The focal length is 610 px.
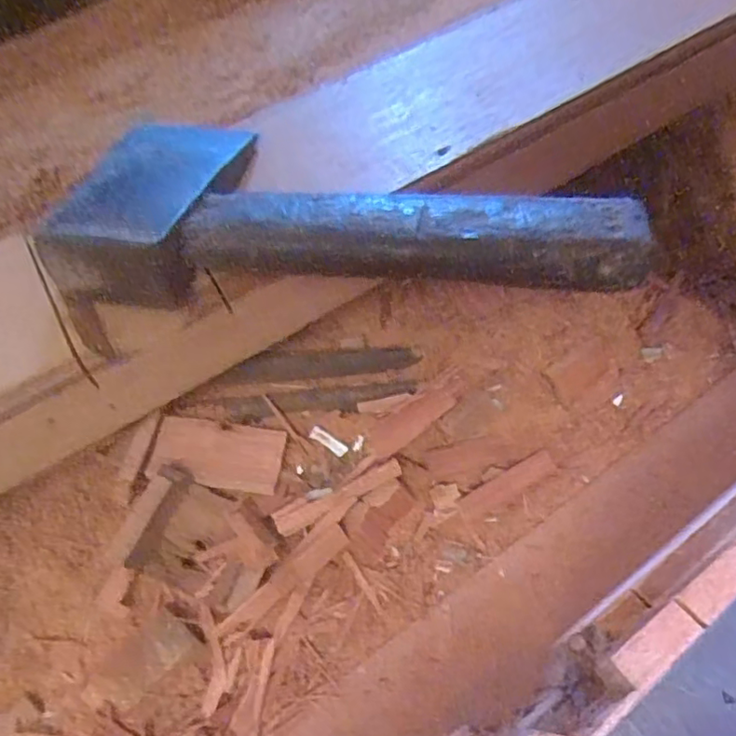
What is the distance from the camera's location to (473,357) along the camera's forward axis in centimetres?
32.1

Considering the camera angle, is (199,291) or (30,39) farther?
(30,39)

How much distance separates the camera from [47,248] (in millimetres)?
230

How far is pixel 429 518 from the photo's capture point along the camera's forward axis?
0.998 ft

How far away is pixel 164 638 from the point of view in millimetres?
263

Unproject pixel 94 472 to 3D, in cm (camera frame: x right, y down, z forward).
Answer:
(-13.3, 5.1, 29.5)

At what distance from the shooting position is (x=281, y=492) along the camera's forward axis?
287 mm

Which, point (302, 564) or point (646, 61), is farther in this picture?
point (646, 61)

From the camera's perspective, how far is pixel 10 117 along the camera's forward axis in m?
0.40

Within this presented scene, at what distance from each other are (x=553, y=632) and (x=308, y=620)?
117mm

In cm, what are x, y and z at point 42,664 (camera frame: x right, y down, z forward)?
(-14.5, 13.2, 26.9)

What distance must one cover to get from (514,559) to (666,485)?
0.304 feet

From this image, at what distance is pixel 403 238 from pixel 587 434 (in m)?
0.18

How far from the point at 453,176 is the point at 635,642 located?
20.8 cm

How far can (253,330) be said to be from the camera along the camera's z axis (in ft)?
0.91

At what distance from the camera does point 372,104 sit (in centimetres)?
31.8

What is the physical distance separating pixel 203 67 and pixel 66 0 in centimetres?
17.5

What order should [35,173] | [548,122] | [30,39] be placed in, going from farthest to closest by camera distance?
1. [30,39]
2. [35,173]
3. [548,122]

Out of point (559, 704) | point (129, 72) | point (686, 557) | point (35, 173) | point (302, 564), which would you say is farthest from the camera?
point (129, 72)

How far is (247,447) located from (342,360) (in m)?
0.07

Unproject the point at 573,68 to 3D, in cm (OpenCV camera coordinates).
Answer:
(10.7, -15.6, 31.4)

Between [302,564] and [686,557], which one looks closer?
[686,557]

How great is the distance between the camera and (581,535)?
0.31 meters
